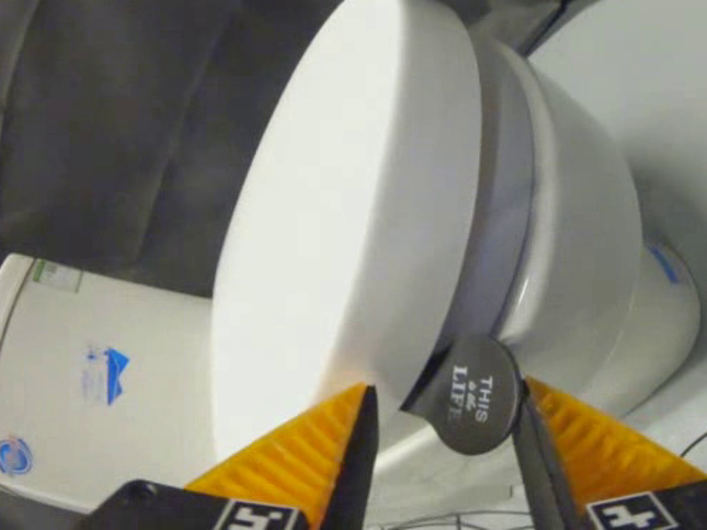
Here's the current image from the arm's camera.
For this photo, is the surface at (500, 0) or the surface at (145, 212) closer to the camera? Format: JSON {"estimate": "surface at (500, 0)"}
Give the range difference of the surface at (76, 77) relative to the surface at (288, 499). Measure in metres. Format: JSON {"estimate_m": 0.629}
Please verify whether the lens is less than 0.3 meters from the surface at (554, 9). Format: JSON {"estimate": false}
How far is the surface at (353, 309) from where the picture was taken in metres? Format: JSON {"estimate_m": 0.149}
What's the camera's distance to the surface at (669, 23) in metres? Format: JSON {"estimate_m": 0.543}
